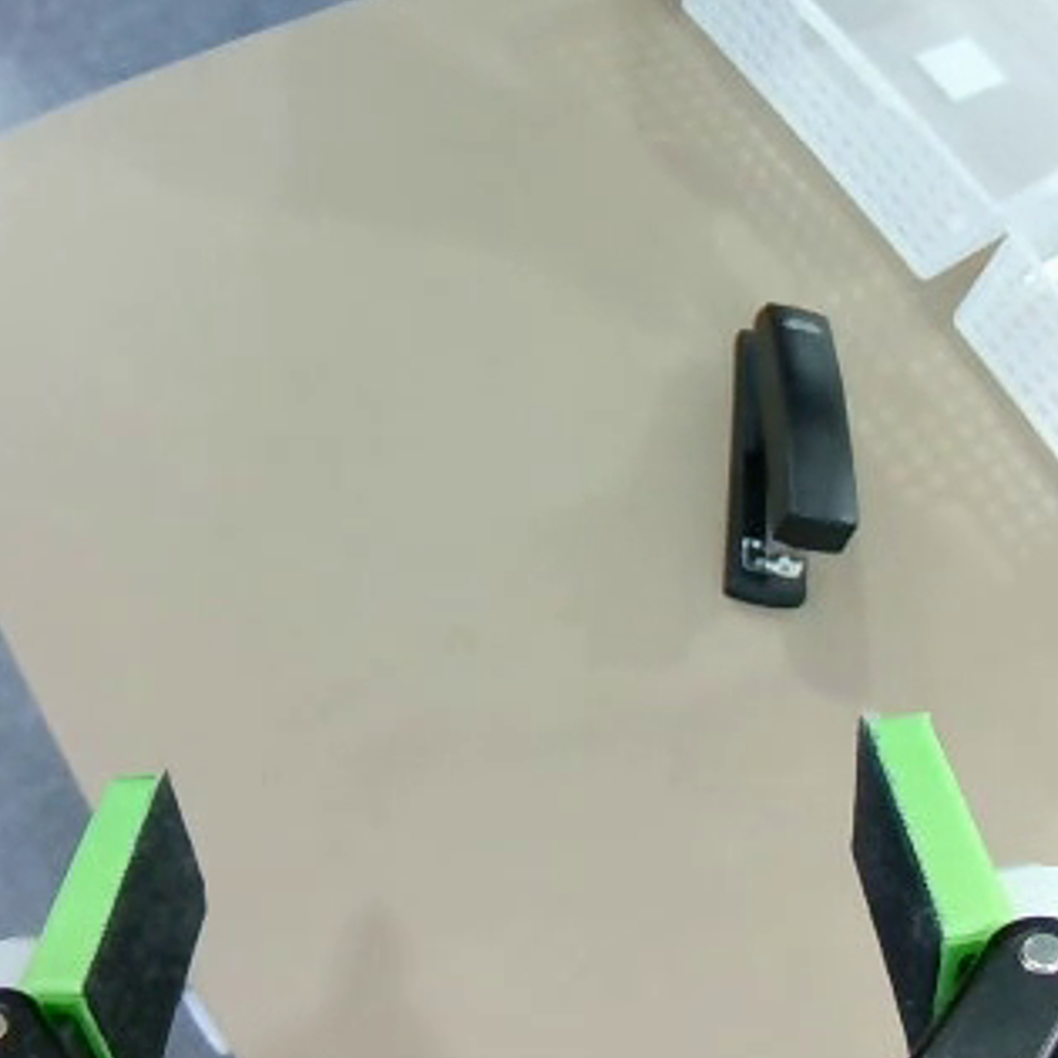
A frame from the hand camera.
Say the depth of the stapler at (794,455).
That's 16.8 inches.
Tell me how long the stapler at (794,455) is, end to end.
About 4.6 inches, I think.
